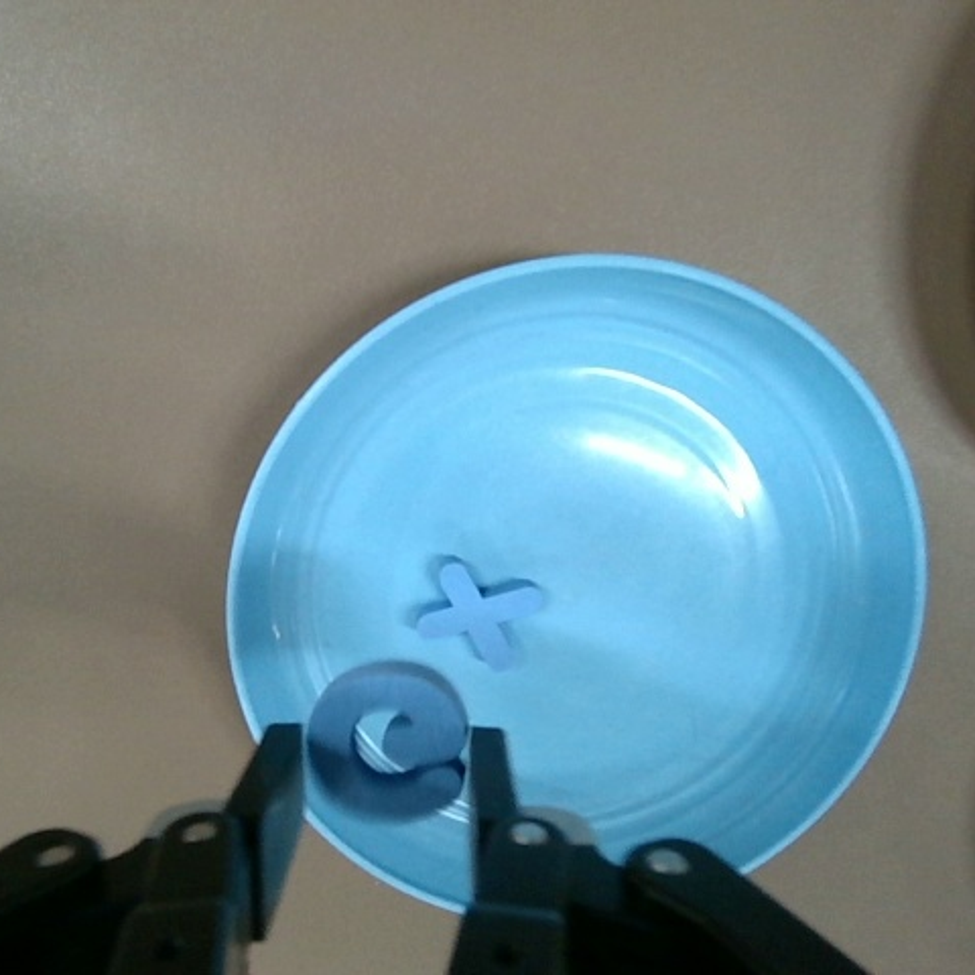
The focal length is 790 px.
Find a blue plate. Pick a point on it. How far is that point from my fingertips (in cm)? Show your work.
Where the fingertips would meet: at (383, 793), depth ≈ 16.4 cm
Blue plate: at (592, 508), depth ≈ 23.6 cm
Ahead = object depth - fingertip depth = 23.6 - 16.4 = 7.2 cm
Right of the fingertips ≈ 5.8 cm
Down from the fingertips ≈ -5.8 cm
Distance = sqrt(ahead^2 + right^2 + down^2) = sqrt(7.2^2 + 5.8^2 + (-5.8)^2) = 10.9 cm
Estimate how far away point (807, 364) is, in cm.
21.2
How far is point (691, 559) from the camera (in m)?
0.241
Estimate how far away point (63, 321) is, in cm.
22.0
